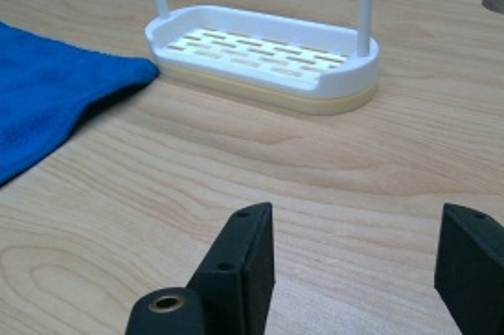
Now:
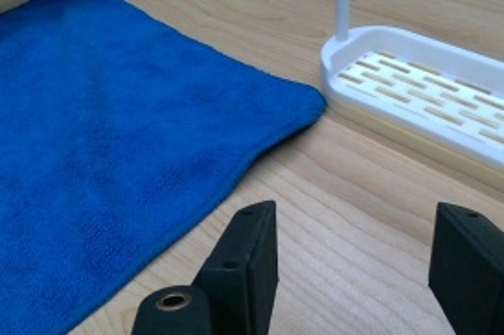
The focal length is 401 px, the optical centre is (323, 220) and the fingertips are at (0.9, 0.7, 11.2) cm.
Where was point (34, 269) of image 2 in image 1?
out of view
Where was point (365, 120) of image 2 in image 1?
[187, 77]
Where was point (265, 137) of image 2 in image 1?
[94, 93]
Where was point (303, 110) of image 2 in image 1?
[131, 73]
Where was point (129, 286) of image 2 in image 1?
out of view
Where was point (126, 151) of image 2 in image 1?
out of view
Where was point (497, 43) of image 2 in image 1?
[312, 15]
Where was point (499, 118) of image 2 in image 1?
[289, 59]
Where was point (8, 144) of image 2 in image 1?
out of view
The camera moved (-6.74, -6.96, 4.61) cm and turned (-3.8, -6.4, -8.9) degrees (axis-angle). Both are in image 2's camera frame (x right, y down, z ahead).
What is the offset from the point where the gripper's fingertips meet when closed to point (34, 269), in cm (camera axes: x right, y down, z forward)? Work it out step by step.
In image 1: out of view, so can't triangulate
Depth ≈ 16.8 cm
Right of the camera = (x - centre x) × depth / focal length = (34 - 323) × 16.8 / 401 = -12.1 cm
Down from the camera = (y - centre y) × depth / focal length = (269 - 220) × 16.8 / 401 = 2.1 cm
From the fingertips = (right, down, depth) - fingertips = (-12.1, 2.1, 16.8) - (0.9, 0.7, 11.2) = (-13.0, 1.4, 5.6) cm
Would closing now pinch that exact spot? no
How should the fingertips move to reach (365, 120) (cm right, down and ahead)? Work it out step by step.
In image 1: (187, 77)
Lens distortion: small
Corrected for the turn = (187, 77) rotated by (3.8, 6.4, 8.9) degrees = (258, 35)
Disparity in x = 258 - 365 = -107 px
Pixels from centre = 258 - 323 = -65 px
Depth = (focal length × move right - pixels from centre × move ahead) / disparity = (401 × (-6.74) - (-65) × 4.61) / (-107) = (-2702.74 - (-299.65)) / (-107) = -2403.09 / (-107) = 22.5 cm
Right of the camera = (x - centre x) × depth / focal length = (365 - 323) × 22.5 / 401 = 2.4 cm
Down from the camera = (y - centre y) × depth / focal length = (120 - 220) × 22.5 / 401 = -5.6 cm
From the fingertips = (right, down, depth) - fingertips = (2.4, -5.6, 22.5) - (0.9, 0.7, 11.2) = (1.5, -6.3, 11.3) cm
Would closing now pinch that exact spot? no
